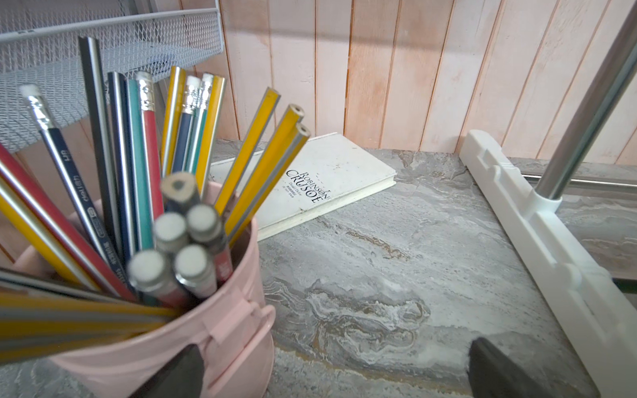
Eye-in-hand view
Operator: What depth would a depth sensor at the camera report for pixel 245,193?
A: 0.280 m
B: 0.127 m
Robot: B: 0.127 m
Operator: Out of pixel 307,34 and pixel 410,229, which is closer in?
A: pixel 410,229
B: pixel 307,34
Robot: A: pixel 410,229
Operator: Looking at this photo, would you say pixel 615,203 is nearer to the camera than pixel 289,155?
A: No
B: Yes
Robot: A: No
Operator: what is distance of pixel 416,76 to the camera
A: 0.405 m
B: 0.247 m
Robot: A: 0.405 m
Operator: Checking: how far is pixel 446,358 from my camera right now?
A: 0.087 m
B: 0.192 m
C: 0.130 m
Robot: B: 0.192 m
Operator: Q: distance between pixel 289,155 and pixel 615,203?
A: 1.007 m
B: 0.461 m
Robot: B: 0.461 m
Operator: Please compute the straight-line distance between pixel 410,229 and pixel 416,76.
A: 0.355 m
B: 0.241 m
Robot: B: 0.241 m
